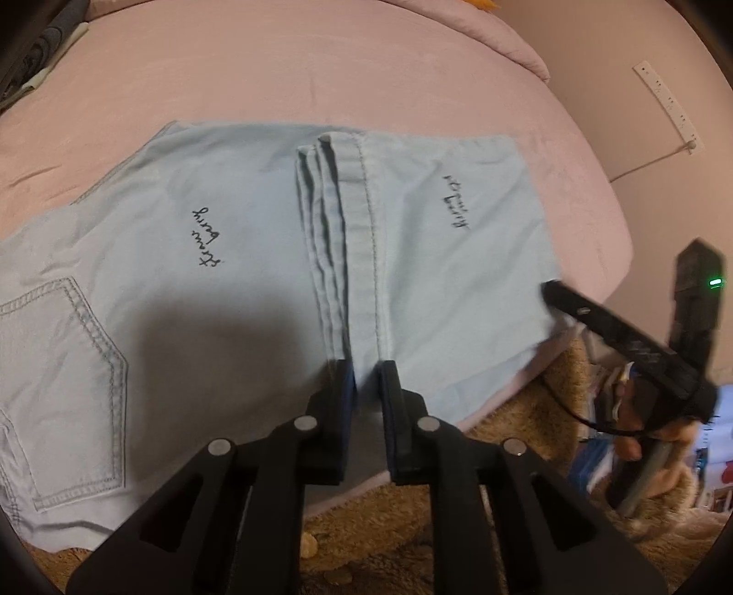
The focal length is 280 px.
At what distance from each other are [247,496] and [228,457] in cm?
1.5

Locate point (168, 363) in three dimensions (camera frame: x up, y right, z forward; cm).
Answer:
(-2.9, -9.0, 10.2)

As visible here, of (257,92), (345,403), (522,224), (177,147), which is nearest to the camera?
(345,403)

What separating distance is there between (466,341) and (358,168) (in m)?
0.11

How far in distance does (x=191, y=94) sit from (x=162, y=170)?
85 millimetres

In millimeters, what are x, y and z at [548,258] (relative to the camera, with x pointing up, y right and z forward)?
(34, 153, 202)

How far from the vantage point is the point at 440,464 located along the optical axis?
0.06m

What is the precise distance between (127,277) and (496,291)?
211mm

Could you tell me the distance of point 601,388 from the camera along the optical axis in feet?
2.53

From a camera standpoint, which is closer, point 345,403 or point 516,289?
point 345,403

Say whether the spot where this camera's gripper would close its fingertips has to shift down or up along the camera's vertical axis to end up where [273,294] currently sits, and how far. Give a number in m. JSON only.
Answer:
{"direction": "up", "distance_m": 0.037}

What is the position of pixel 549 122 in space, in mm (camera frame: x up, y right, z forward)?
(371, 380, 411)

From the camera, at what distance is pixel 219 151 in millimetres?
128

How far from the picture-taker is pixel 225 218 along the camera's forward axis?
4.96 inches

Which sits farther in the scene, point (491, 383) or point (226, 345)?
point (491, 383)

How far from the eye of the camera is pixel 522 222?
0.19m

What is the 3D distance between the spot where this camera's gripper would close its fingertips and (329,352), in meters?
0.02

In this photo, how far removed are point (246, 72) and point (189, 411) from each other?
0.24 metres

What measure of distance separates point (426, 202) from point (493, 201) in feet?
0.20

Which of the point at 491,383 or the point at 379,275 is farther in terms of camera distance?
the point at 491,383

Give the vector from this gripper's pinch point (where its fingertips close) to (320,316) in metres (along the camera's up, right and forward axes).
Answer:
(0.027, -0.022, 0.004)

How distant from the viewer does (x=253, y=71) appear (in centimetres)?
16.0

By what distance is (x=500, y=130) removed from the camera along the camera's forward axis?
282 mm

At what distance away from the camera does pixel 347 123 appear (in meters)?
0.18

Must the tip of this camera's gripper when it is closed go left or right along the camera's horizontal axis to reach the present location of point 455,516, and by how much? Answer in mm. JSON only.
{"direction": "right", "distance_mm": 19}

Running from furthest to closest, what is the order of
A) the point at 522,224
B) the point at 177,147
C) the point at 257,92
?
the point at 522,224 > the point at 257,92 > the point at 177,147

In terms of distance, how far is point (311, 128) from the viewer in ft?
0.50
